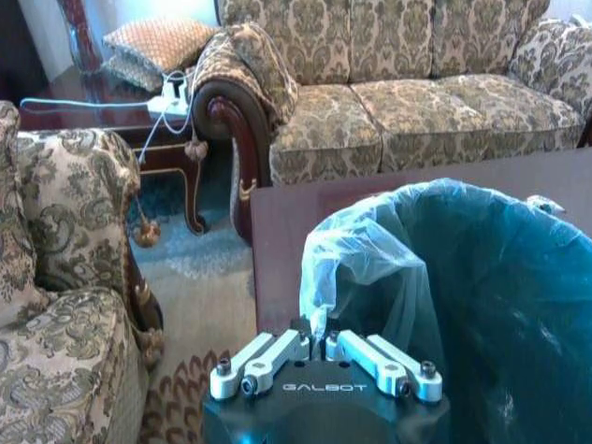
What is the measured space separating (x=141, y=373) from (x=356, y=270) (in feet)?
3.366

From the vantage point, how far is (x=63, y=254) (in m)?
0.797

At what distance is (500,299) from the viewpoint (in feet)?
0.777

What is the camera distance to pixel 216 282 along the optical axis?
1.401m

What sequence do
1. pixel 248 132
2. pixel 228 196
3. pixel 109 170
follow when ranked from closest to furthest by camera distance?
pixel 109 170, pixel 248 132, pixel 228 196

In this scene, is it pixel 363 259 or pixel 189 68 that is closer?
pixel 363 259

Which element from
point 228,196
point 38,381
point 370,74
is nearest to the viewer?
point 38,381

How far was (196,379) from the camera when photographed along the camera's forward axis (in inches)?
44.08

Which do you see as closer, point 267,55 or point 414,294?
point 414,294

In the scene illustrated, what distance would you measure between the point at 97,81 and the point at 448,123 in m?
1.797

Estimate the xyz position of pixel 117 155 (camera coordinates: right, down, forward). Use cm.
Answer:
(-50.8, -14.2, 86.4)

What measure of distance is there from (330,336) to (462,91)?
1.894 m

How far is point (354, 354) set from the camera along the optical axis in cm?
14.8

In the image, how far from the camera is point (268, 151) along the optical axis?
1368 millimetres

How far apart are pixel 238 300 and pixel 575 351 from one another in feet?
4.055

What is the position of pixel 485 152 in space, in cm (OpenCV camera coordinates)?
(92.2, -25.2, 144.9)

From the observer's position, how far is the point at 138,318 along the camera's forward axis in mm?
991

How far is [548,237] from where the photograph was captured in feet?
0.694

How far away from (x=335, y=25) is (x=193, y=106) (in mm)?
938

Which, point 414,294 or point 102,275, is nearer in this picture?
point 414,294

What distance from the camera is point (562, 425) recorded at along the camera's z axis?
0.216 meters

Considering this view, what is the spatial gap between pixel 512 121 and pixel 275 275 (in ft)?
4.568

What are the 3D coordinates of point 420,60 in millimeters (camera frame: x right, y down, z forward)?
(759, -740, 1831)
